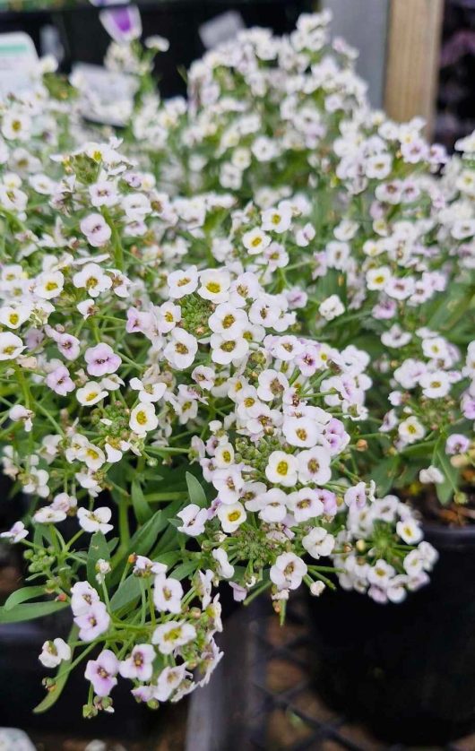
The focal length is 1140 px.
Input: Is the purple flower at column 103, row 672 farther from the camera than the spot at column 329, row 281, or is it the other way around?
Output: spot at column 329, row 281
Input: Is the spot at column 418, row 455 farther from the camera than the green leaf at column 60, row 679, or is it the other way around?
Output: spot at column 418, row 455
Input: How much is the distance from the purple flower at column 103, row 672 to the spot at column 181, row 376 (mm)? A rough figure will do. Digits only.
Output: 74
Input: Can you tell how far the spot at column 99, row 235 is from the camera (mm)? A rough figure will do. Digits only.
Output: 273
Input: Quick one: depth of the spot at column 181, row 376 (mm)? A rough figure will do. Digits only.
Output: 271
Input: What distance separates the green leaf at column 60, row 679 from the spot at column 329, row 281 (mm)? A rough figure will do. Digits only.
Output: 129
